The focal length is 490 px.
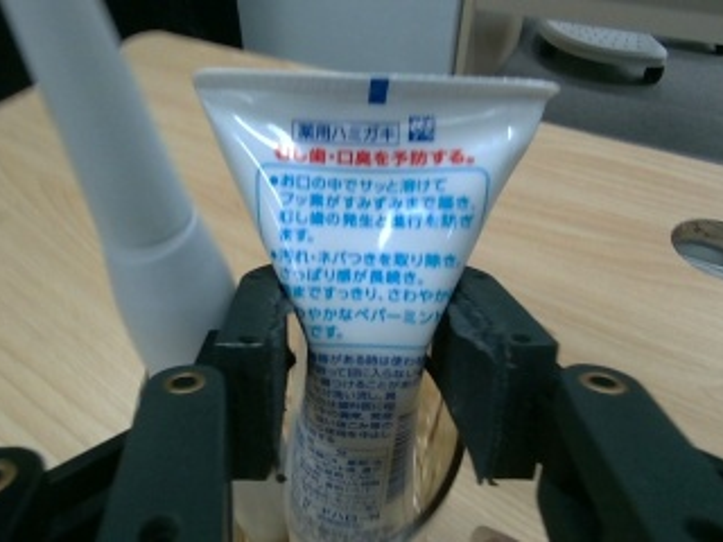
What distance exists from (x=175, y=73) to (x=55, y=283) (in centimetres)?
25.8

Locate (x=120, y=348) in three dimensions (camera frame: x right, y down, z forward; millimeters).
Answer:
(-122, 40, 239)

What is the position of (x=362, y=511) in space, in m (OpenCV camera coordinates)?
(0.000, 0.050, 0.103)

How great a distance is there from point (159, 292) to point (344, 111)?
0.058 meters

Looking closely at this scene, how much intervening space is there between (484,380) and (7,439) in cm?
22.5

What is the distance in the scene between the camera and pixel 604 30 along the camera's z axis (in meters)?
1.536

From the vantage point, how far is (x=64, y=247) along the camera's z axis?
28.8 centimetres

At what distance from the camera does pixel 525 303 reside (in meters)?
0.259

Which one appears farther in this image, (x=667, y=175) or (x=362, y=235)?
(x=667, y=175)

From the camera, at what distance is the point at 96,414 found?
0.702ft

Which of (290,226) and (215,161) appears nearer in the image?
(290,226)

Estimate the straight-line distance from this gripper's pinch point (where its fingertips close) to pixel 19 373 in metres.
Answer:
0.209

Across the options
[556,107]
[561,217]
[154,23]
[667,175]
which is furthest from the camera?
[556,107]

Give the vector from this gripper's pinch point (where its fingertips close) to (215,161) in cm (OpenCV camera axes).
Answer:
(-10.4, -8.5, 23.3)

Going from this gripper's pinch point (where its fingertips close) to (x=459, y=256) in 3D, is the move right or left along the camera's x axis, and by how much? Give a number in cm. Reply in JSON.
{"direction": "right", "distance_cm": 1.8}

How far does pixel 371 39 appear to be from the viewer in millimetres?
1373

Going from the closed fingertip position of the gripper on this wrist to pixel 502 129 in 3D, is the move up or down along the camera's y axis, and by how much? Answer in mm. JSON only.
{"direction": "up", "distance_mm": 30}

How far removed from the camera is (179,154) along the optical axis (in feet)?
1.156

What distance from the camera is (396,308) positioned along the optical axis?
0.293ft

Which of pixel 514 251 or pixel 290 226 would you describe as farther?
pixel 514 251

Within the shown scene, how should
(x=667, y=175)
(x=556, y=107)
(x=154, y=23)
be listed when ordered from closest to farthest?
(x=667, y=175) < (x=154, y=23) < (x=556, y=107)

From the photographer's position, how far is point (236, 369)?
0.239 feet

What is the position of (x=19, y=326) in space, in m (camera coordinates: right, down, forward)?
(-0.183, 0.030, 0.247)

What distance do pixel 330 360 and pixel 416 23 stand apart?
137.0 cm

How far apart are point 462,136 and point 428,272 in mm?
24

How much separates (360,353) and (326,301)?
1.2cm

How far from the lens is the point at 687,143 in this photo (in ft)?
4.346
